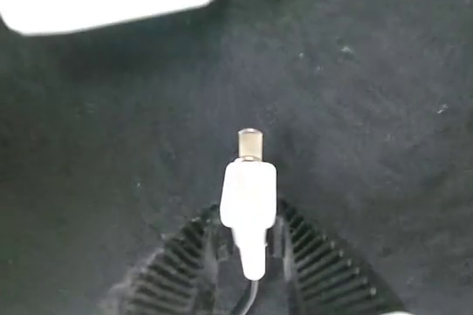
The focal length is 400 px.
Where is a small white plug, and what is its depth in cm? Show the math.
Pixel: (249, 188)
Edges: (220, 201), (276, 206)
Apparent size = sqrt((276 - 220)^2 + (206 - 201)^2) = 56 px
Actual size ≈ 1.7 cm
Depth = focal length * actual size / apparent size = 400 * 1.7 / 56 = 12.1 cm
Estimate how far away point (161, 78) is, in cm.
12.1
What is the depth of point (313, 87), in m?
0.12
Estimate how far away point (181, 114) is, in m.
0.13
